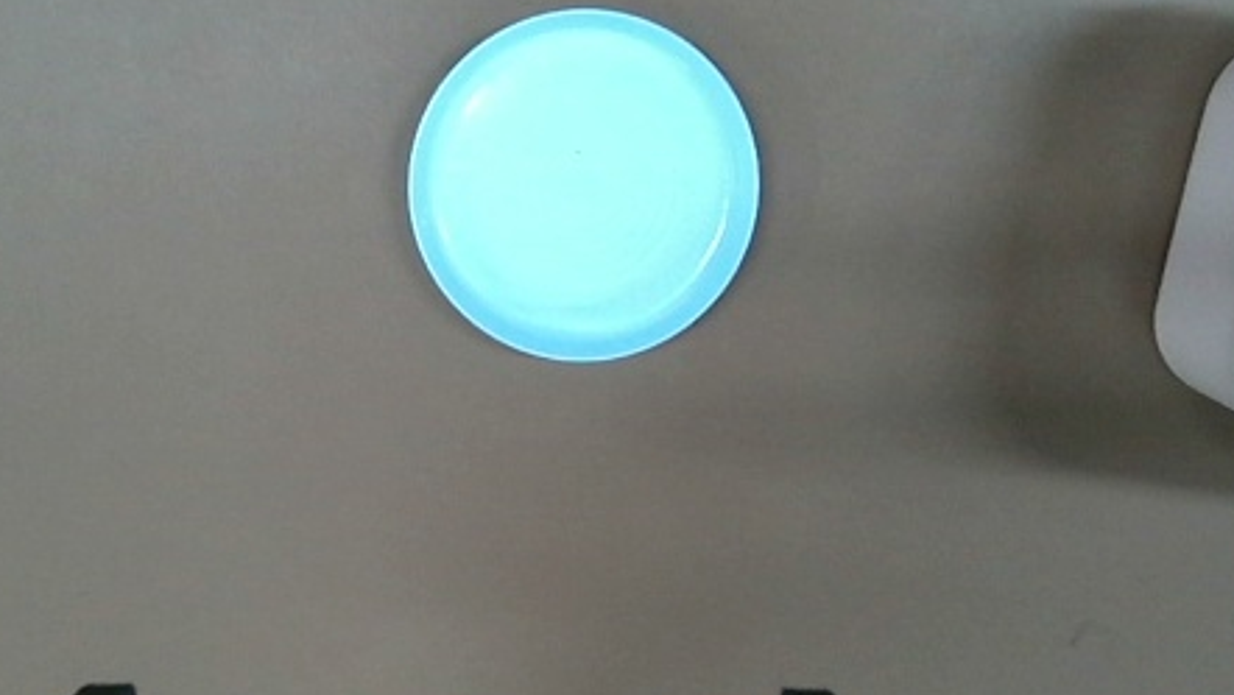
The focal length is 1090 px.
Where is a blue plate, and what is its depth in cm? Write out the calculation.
Position in the image: (582, 154)
Opposite edges: (427, 264), (742, 107)
Apparent size = sqrt((742 - 427)**2 + (264 - 107)**2) = 352 px
Real size ~ 18.7 cm
Depth = focal length * real size / apparent size = 1090 * 18.7 / 352 = 57.9 cm
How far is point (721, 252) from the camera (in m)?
0.585
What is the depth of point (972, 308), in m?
0.599
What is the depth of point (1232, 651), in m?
0.635
